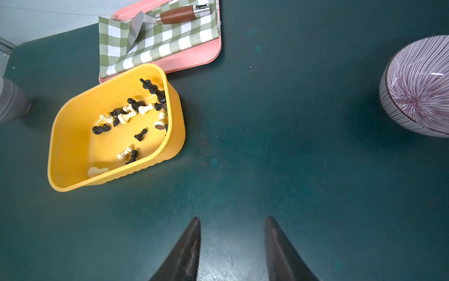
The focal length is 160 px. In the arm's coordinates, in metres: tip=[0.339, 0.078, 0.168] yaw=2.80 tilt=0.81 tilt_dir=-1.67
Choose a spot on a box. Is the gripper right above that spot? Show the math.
Box: at (73, 136)
Spot straight below the gripper: (253, 207)
Error right in the image ≈ -0.350 m
Error up in the image ≈ 0.118 m
Image right, in the arm's axes = (cos(yaw), sin(yaw)) = (cos(2.80), sin(2.80)) = (-0.942, 0.335)
Image up, in the arm's axes = (-sin(yaw), cos(yaw)) = (-0.335, -0.942)
Move = error right × image right + error up × image up = -0.350 × (-0.942, 0.335) + 0.118 × (-0.335, -0.942) = (0.290, -0.228) m
New position = tip + move = (0.339, 0.078) + (0.290, -0.228) = (0.629, -0.150) m
Length of the move = √(0.290² + (-0.228)²) = 0.369 m
Lined up (within 0.02 m)? 0.369 ≥ 0.02, so no
